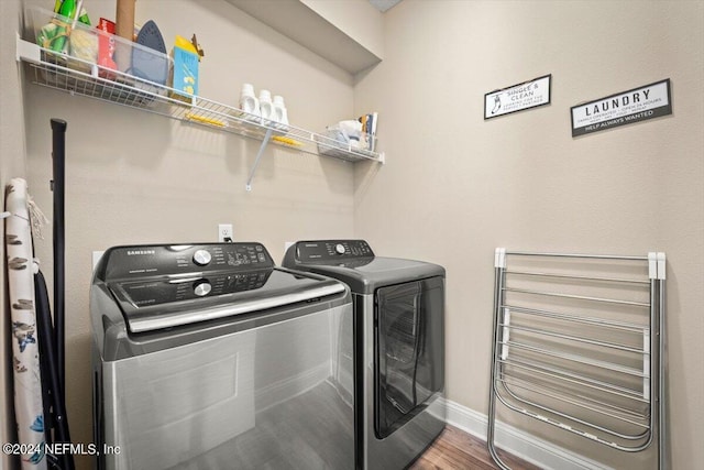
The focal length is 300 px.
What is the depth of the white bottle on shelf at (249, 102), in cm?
153.5
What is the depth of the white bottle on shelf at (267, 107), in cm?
160.5
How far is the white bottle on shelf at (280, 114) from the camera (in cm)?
165.4
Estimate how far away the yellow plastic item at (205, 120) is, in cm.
152.1
